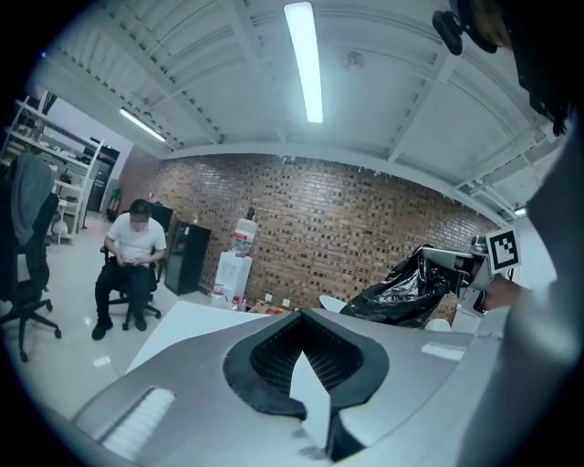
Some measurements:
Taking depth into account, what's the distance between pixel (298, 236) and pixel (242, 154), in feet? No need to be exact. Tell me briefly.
Around 6 feet, point to point.

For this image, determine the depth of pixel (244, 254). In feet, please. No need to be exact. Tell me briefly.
Roughly 5 feet.

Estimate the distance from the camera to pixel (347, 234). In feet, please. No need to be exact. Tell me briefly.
About 5 feet from the camera.

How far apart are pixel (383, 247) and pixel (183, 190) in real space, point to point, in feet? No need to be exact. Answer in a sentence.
My estimate is 12 feet.

